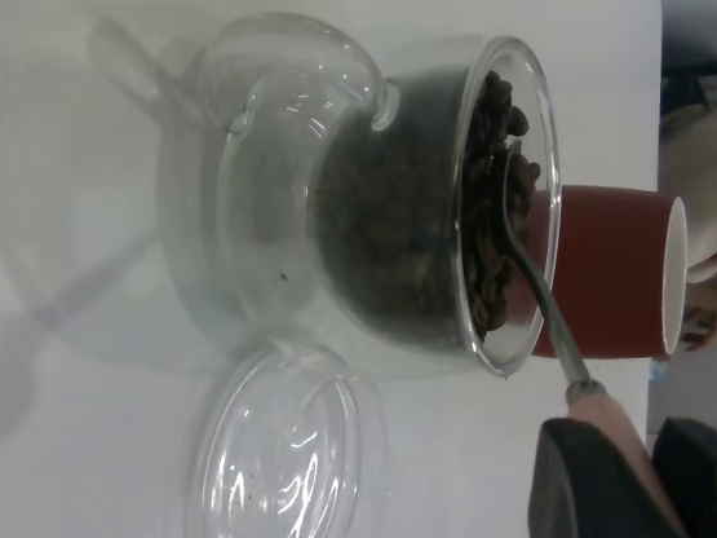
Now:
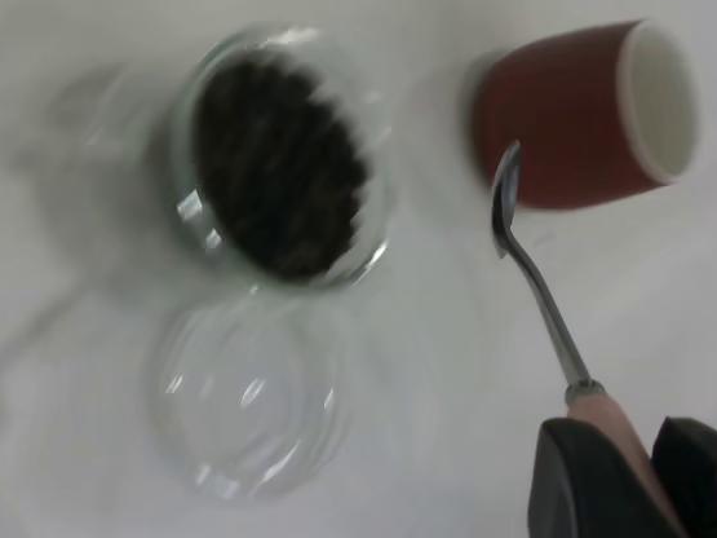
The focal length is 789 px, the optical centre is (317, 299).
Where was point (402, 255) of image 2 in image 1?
[414, 361]
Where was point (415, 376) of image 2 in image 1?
[400, 500]
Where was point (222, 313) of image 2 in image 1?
[276, 371]
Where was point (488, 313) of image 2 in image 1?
[458, 448]
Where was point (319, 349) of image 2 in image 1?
[340, 444]
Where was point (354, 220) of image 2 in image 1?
[504, 299]
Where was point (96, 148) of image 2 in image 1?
[212, 129]
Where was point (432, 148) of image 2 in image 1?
hidden
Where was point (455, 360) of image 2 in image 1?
[429, 491]
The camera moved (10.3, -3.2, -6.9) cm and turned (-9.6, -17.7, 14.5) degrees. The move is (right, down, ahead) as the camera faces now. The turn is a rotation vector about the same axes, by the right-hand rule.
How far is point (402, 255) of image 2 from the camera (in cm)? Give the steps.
Same point in image 1: (414, 361)
Lens distortion: small
With the camera's turn undone = (414, 361) rotated by (9.6, 17.7, -14.5) degrees = (675, 166)
Shift in x = 675 - 402 = 273 px
Pixels from centre = 675 - 317 = 358 px
Depth = (focal length * move right - pixels from centre * move ahead) / shift = (789 * 10.3 - 358 * (-6.9)) / 273 = (8126.7 - (-2470.2)) / 273 = 10596.9 / 273 = 38.8 cm
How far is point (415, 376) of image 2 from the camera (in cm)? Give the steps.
Same point in image 1: (400, 500)
Lens distortion: small
With the camera's turn undone = (400, 500) rotated by (9.6, 17.7, -14.5) degrees = (691, 315)
Shift in x = 691 - 415 = 276 px
Pixels from centre = 691 - 317 = 374 px
Depth = (focal length * move right - pixels from centre * move ahead) / shift = (789 * 10.3 - 374 * (-6.9)) / 276 = (8126.7 - (-2580.6)) / 276 = 10707.3 / 276 = 38.8 cm
